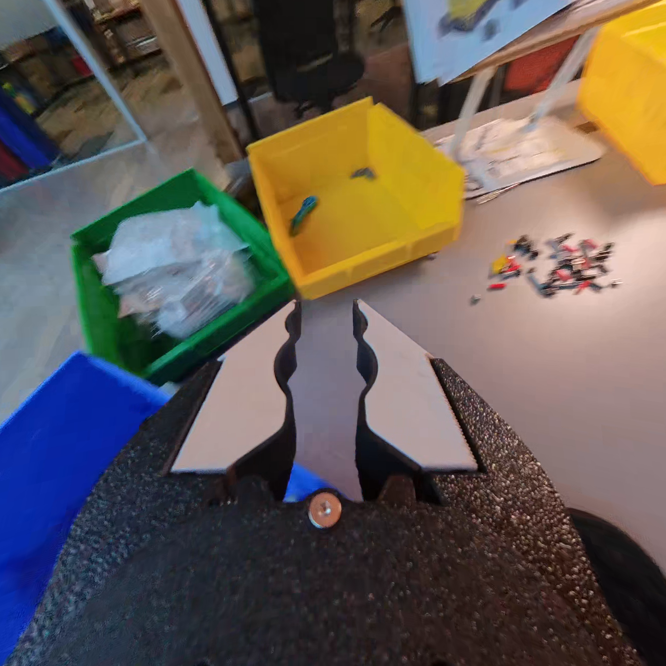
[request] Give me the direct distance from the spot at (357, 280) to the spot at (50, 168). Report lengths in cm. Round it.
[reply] 496 cm
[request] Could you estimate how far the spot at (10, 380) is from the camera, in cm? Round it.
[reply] 150 cm
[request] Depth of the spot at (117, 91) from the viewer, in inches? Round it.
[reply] 110 in
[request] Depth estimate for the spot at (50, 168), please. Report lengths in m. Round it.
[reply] 3.37 m
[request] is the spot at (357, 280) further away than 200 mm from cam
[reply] yes
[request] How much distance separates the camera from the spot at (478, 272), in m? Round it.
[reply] 0.35 m
